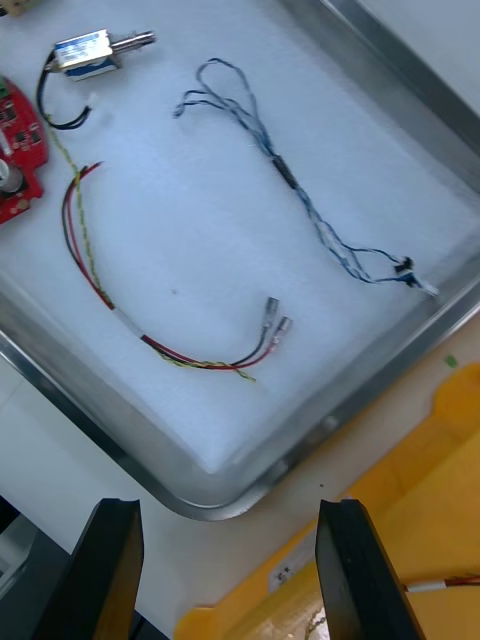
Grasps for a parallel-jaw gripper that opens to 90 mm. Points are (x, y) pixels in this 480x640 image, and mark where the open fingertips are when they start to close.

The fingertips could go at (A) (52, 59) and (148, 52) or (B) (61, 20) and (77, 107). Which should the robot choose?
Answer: B

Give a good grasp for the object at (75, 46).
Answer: [[92, 18], [109, 92]]

